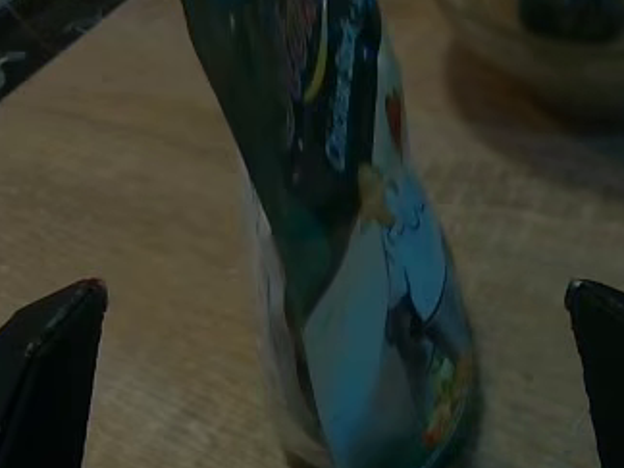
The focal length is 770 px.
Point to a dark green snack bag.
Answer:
(336, 187)

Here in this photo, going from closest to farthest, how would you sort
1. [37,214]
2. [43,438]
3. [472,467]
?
[43,438], [472,467], [37,214]

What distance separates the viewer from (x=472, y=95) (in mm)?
292

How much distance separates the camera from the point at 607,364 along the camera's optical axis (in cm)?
9.9

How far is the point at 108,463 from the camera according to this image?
0.654ft

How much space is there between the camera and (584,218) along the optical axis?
0.236 meters

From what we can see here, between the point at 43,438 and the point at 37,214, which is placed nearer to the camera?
the point at 43,438

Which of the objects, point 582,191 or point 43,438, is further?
point 582,191

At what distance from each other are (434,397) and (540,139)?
138mm

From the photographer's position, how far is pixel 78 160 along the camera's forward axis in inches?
12.28

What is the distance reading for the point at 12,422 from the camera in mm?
73

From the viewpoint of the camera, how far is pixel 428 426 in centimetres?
15.7

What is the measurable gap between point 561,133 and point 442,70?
0.201 feet

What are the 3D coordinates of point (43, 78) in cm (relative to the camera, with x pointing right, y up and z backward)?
(-13.1, 7.6, -37.0)

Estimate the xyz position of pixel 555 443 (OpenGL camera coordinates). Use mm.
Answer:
(58, -50, -183)

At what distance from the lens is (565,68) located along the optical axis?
0.765ft

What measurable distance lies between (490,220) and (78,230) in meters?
0.145

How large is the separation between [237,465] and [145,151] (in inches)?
6.09
